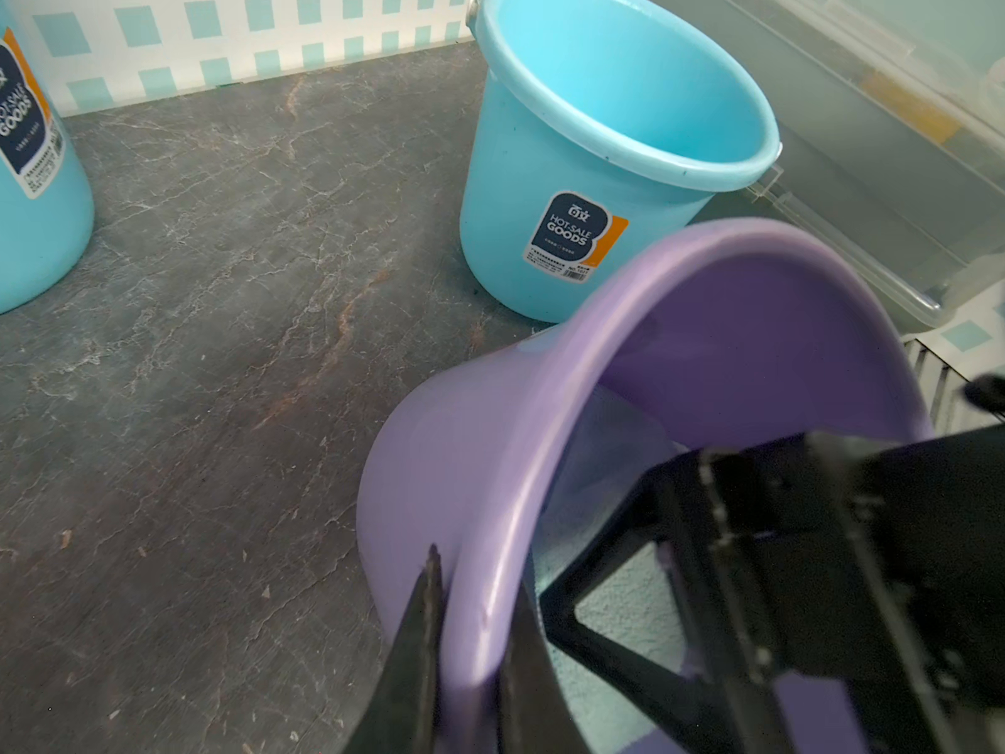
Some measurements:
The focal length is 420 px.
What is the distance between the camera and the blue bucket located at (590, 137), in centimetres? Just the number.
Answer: 22.3
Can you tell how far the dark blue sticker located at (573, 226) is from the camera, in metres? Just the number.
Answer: 0.285
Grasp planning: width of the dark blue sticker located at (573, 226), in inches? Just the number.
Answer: 1.5
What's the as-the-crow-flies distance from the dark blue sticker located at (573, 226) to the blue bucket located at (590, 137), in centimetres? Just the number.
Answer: 6.7
